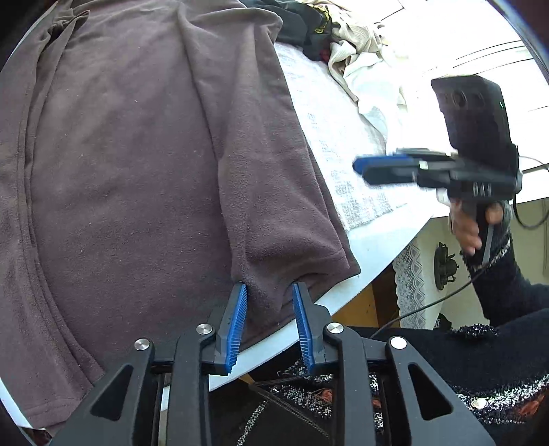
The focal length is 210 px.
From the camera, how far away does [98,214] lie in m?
0.114

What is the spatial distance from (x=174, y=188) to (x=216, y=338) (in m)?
0.118

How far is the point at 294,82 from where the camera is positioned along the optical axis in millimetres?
253

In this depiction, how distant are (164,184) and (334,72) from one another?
0.385 m

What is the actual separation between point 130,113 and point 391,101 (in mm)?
483

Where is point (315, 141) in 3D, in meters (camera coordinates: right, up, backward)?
(0.057, 0.116, -0.246)

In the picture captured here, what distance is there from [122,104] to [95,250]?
12.8 cm

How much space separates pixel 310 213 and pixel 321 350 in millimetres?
143

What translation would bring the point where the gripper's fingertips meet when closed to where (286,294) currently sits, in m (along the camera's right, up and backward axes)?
(0.015, -0.021, -0.055)

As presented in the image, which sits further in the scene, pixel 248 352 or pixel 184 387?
pixel 248 352

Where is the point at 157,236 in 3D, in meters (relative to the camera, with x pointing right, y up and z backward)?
(-0.083, -0.003, -0.138)

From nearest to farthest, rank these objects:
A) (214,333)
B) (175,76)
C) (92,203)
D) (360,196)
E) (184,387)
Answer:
(184,387)
(214,333)
(92,203)
(175,76)
(360,196)

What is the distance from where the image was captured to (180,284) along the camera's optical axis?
0.141 meters

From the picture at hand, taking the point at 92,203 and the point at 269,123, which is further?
the point at 269,123

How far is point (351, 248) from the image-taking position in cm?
24.5

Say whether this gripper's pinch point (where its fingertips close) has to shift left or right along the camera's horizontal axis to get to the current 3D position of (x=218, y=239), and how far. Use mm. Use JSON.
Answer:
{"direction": "left", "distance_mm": 41}

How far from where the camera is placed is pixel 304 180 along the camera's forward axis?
0.679ft

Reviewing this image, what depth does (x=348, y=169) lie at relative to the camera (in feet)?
0.896

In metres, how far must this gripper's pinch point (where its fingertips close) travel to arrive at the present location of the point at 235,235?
0.050

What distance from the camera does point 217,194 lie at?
0.169 m

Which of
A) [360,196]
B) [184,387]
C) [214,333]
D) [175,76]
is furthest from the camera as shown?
[360,196]

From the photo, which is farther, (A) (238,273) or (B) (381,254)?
(B) (381,254)

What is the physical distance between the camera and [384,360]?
0.208ft

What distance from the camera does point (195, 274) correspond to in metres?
0.149

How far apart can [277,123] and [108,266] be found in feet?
0.686

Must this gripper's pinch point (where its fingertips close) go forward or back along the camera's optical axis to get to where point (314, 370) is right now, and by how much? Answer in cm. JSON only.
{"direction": "back", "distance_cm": 6.4}

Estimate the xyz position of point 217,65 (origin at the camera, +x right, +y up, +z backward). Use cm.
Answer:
(-6.1, 19.3, -18.0)
